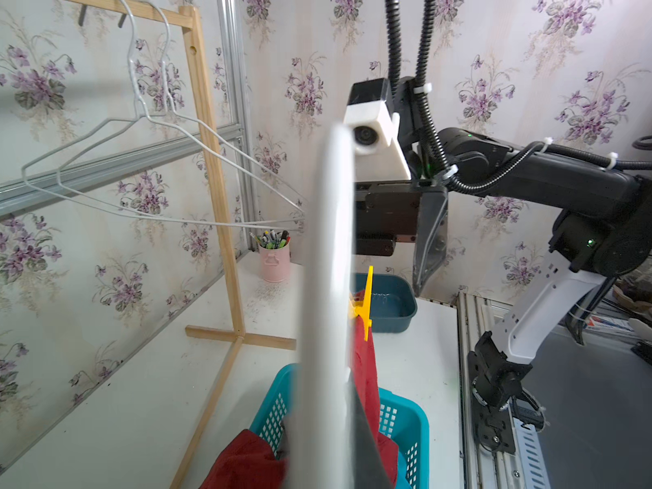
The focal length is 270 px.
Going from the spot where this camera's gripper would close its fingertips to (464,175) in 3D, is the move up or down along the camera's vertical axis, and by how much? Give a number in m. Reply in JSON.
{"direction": "up", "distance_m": 0.119}

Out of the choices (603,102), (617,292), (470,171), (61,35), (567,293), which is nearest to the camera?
(470,171)

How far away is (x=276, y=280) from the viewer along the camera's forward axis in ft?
2.805

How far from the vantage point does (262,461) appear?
1.202ft

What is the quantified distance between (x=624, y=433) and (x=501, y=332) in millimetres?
331

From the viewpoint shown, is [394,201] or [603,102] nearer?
[394,201]

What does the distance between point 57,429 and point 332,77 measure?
35.15 inches

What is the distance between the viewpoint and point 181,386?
0.586 meters

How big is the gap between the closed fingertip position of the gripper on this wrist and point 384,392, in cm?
42.7

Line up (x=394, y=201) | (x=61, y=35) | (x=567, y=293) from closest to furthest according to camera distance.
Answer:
(x=394, y=201), (x=567, y=293), (x=61, y=35)

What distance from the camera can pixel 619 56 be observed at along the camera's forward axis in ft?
1.626

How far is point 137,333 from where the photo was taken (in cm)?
67.7

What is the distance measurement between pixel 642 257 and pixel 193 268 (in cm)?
92.1

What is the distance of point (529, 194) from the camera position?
0.993ft

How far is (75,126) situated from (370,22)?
626 mm

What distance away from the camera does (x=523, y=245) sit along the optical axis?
0.716m

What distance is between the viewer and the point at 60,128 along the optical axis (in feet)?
1.560

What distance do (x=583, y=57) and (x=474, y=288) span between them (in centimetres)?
56.7

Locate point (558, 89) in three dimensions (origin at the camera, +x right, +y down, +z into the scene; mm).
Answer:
(492, -306, 552)

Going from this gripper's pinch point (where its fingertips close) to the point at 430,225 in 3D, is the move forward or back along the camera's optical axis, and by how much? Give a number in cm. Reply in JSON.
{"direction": "forward", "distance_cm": 14.9}

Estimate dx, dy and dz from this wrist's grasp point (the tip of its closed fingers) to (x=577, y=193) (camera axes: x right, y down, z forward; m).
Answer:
(0.286, -0.105, 0.207)

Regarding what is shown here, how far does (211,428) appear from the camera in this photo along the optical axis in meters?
0.521

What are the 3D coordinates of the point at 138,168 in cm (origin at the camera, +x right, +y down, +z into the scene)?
(-38.9, -14.8, 58.8)

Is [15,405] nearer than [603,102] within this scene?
Yes

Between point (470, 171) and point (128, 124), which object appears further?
point (128, 124)

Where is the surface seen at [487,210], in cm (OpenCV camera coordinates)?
(43.2, -8.5, 71.2)

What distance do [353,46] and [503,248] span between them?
631 millimetres
